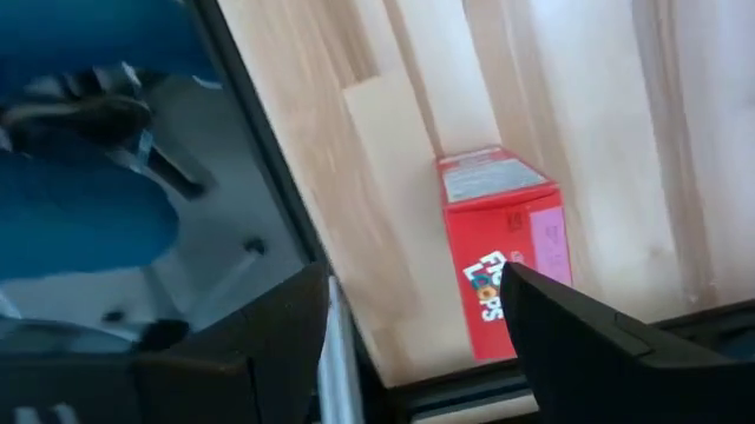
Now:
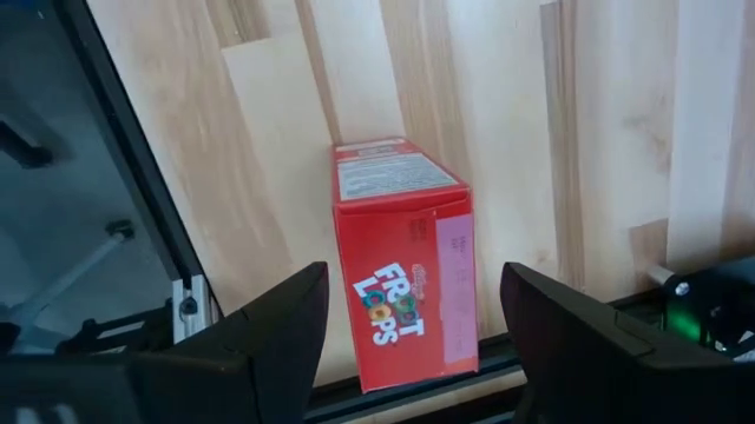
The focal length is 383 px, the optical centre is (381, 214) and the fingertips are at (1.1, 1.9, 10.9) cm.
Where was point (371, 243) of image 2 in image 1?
[475, 235]
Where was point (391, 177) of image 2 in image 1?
[489, 180]
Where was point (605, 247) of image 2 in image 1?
[737, 240]
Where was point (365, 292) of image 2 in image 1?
[473, 276]
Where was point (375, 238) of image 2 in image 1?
[479, 231]
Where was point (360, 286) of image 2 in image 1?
[468, 271]
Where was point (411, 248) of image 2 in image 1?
[510, 238]
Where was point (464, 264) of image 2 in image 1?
[557, 250]
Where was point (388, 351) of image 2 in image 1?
[495, 326]
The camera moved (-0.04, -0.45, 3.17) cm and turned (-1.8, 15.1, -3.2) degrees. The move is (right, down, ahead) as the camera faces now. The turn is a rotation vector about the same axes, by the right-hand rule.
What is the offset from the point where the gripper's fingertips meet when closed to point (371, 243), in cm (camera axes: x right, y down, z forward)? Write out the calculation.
Match in image 1: (475, 235)
Lens distortion: small
Corrected for the turn = (475, 235) rotated by (1.8, -15.1, 3.2) degrees = (371, 225)
Disparity in y = 225 − 243 = -18 px
Pixels from centre = 225 − 214 = 11 px
Depth = (focal length × move down − pixels from centre × move ahead) ÷ disparity = (383 × (-0.45) − 11 × 3.17) ÷ (-18) = (-172.35 − 34.87) ÷ (-18) = -207.22 ÷ (-18) = 11.5 cm
Right of the camera = (x − centre x) × depth ÷ focal length = (371 − 381) × 11.5 ÷ 383 = -0.3 cm
Down from the camera = (y − centre y) × depth ÷ focal length = (243 − 214) × 11.5 ÷ 383 = 0.9 cm
From the fingertips = (right, down, depth) − fingertips = (-0.3, 0.9, 11.5) − (1.1, 1.9, 10.9) = (-1.4, -1.0, 0.6) cm
If I closed now, would that point be between the fingertips? maybe
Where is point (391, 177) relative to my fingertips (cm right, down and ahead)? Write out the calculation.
Match in image 1: (489, 180)
Lens distortion: small
Corrected for the turn = (489, 180) rotated by (1.8, -15.1, 3.2) degrees = (388, 172)
Disparity in y = 172 − 177 = -5 px, too small to triangulate
Depth by eye ≈ 13.7 cm
Right of the camera = (x − centre x) × depth ÷ focal length = (391 − 381) × 13.7 ÷ 383 = 0.4 cm
Down from the camera = (y − centre y) × depth ÷ focal length = (177 − 214) × 13.7 ÷ 383 = -1.3 cm
From the fingertips = (right, down, depth) − fingertips = (0.4, -1.3, 13.7) − (1.1, 1.9, 10.9) = (-0.7, -3.2, 2.8) cm
If I closed now, would that point be between the fingertips? no
